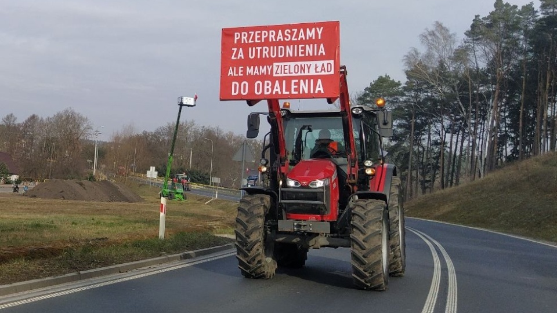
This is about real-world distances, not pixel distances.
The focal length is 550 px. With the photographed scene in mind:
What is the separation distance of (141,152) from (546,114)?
4972cm

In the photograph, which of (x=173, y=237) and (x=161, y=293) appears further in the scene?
(x=173, y=237)

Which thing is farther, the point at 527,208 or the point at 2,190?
the point at 2,190

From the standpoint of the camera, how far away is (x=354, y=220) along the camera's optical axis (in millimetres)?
8344

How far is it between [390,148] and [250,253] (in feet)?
204

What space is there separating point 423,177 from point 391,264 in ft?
219

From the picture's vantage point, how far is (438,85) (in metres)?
52.8

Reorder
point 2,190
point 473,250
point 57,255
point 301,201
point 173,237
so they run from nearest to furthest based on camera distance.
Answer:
point 301,201
point 57,255
point 173,237
point 473,250
point 2,190

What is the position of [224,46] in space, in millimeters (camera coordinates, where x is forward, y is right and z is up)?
(9102, -890, 1814)

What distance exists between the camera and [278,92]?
8.83 m

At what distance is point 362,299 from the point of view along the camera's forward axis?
8016 mm

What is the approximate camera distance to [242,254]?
8961mm

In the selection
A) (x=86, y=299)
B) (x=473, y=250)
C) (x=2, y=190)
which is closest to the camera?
(x=86, y=299)

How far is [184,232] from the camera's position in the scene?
1653 centimetres

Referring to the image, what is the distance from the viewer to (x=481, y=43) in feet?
164

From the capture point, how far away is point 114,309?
6.76 meters

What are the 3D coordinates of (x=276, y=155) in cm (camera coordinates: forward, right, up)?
(996, -4, 2)

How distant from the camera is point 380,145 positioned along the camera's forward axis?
34.6 feet

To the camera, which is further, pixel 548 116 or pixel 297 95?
pixel 548 116

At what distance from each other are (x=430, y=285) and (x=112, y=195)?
3897 centimetres

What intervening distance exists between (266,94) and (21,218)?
1428cm

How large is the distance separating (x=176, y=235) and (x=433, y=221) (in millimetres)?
28872

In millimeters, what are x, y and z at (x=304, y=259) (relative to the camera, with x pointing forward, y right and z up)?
(11000, 512, -2043)
